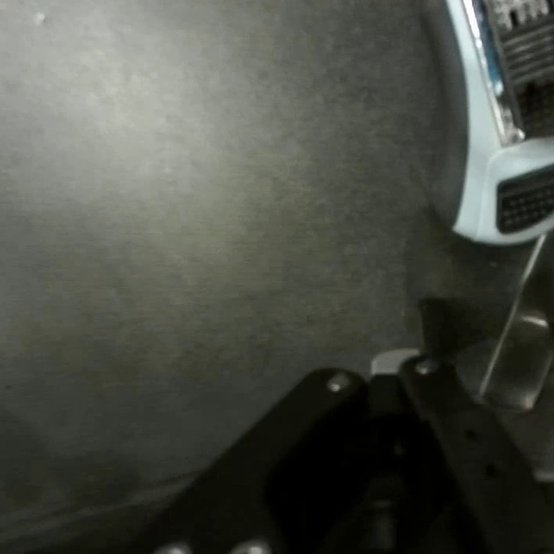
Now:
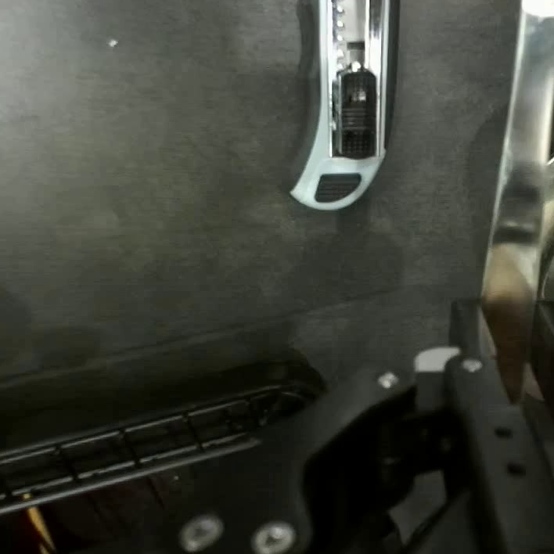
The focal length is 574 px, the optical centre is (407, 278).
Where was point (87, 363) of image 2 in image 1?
[130, 496]
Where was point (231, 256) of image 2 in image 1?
[292, 335]
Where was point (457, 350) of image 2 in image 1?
on the gripper
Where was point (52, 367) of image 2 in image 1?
[88, 503]
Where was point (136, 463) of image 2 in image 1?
out of view
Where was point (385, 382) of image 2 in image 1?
on the gripper
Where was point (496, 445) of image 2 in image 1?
on the gripper
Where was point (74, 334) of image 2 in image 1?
[105, 460]
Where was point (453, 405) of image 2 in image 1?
on the gripper
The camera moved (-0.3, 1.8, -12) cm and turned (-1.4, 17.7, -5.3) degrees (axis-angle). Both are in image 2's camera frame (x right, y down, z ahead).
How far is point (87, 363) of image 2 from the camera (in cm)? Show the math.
In image 1: (130, 496)
Lens distortion: small
With the camera's turn undone = (130, 496) rotated by (1.4, -17.7, 5.3) degrees = (-158, 489)
Shift in x = -158 − 87 = -245 px
Pixels from centre = -158 − 407 = -565 px
Depth = (focal length × move right − pixels from centre × move ahead) ÷ shift = (574 × (-0.3) − (-565) × (-12)) ÷ (-245) = (-172.2 − 6780) ÷ (-245) = -6952.2 ÷ (-245) = 28.4 cm
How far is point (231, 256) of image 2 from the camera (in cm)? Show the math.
In image 1: (292, 335)
Lens distortion: small
With the camera's turn undone = (292, 335) rotated by (1.4, -17.7, 5.3) degrees = (84, 306)
Shift in x = 84 − 231 = -147 px
Pixels from centre = 84 − 407 = -323 px
Depth = (focal length × move right − pixels from centre × move ahead) ÷ shift = (574 × (-0.3) − (-323) × (-12)) ÷ (-147) = (-172.2 − 3876) ÷ (-147) = -4048.2 ÷ (-147) = 27.5 cm
